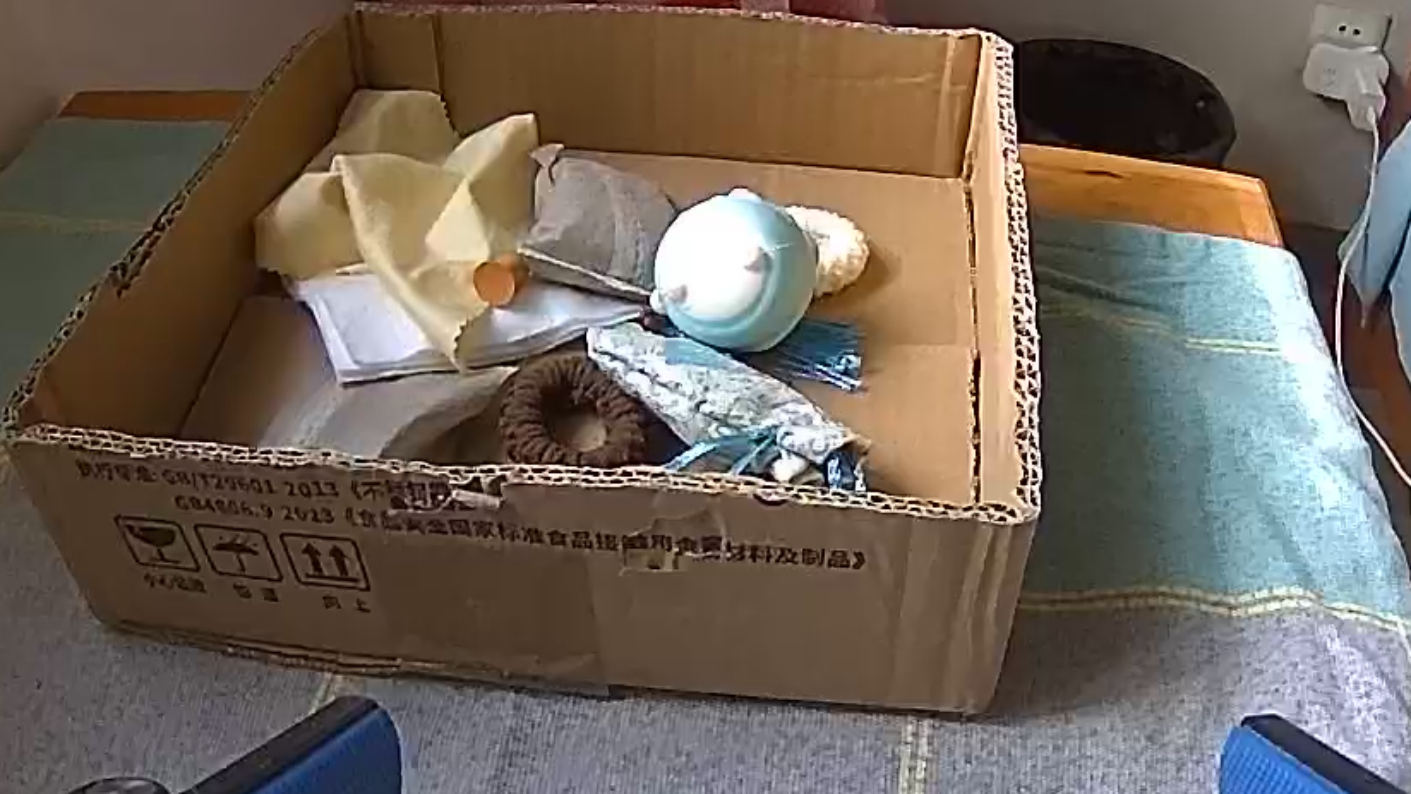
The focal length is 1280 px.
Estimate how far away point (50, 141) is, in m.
0.501
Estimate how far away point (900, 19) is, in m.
1.284
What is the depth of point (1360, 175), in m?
1.341
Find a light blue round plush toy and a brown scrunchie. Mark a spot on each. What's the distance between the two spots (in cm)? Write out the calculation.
Light blue round plush toy: pixel (734, 271), depth: about 36.4 cm
Brown scrunchie: pixel (571, 414), depth: about 36.7 cm
Offset across the image: about 6.3 cm
Depth offset = 36.7 - 36.4 = 0.3 cm
Straight-line distance = sqrt(offset across the image^2 + depth offset^2) = sqrt(6.3^2 + 0.3^2) = 6.3 cm
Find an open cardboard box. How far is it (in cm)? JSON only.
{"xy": [516, 585], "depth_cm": 28.9}
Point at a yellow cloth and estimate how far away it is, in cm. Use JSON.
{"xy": [414, 225], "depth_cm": 39.0}
